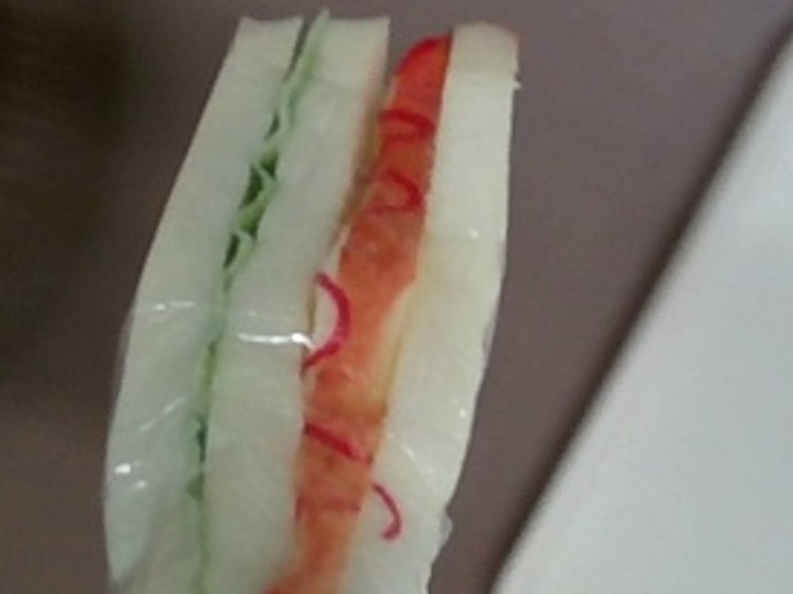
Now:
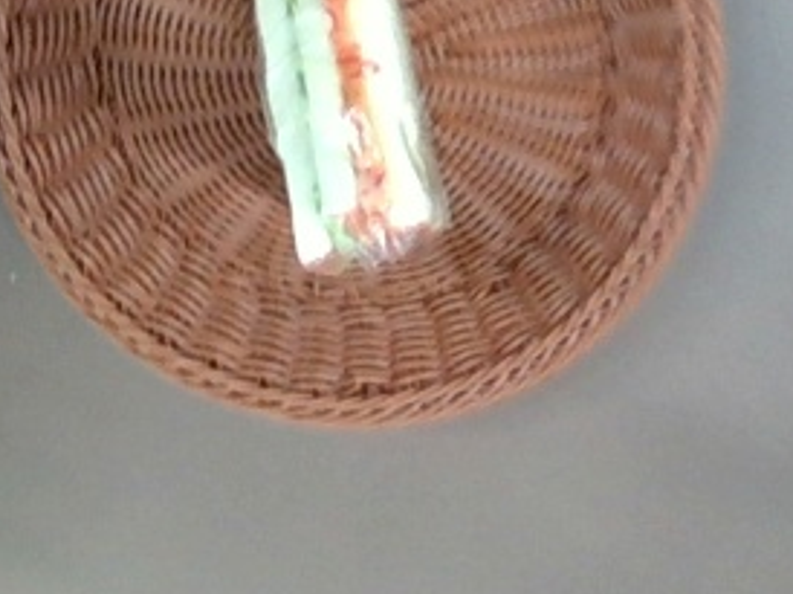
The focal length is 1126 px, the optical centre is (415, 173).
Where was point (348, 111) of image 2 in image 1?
out of view
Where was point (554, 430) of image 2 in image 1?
out of view
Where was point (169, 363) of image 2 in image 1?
out of view
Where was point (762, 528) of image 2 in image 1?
out of view
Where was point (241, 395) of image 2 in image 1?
out of view
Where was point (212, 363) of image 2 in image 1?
out of view
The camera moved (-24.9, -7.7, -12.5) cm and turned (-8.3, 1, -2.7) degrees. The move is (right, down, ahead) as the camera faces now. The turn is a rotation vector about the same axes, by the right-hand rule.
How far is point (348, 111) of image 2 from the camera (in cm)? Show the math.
In image 1: out of view, so can't triangulate
Depth by eye ≈ 38.8 cm
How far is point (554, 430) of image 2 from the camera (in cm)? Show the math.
In image 1: out of view, so can't triangulate
Depth by eye ≈ 53.6 cm
